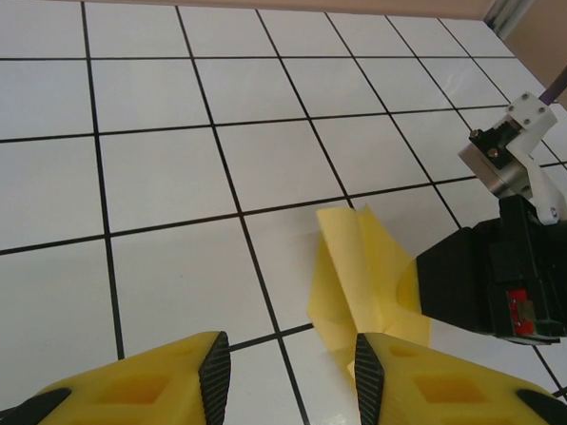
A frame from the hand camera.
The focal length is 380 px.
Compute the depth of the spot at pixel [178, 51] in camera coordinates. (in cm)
39.9
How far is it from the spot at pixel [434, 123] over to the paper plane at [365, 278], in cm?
23.9
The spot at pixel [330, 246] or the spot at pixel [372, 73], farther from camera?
spot at pixel [372, 73]
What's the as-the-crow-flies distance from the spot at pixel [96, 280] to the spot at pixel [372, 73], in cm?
37.9
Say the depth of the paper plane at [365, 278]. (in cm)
28.6
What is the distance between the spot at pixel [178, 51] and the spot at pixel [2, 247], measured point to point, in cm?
25.6
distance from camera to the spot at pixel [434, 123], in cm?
43.1
